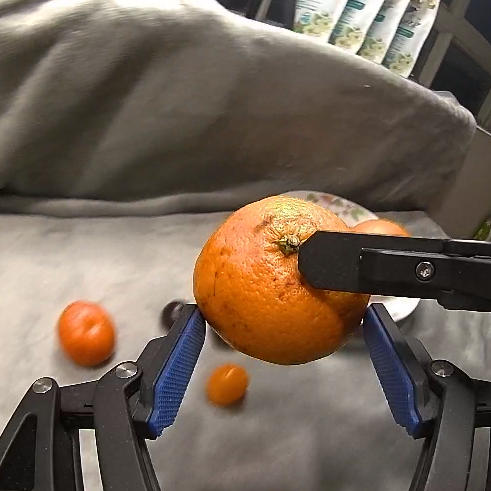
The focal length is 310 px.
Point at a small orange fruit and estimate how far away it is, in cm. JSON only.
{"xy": [86, 333], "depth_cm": 14.6}
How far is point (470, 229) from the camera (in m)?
0.699
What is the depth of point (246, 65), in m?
0.229
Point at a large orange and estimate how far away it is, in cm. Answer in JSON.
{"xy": [253, 294], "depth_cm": 9.7}
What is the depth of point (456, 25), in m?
1.060
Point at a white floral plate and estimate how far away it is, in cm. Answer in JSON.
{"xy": [353, 213], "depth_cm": 35.8}
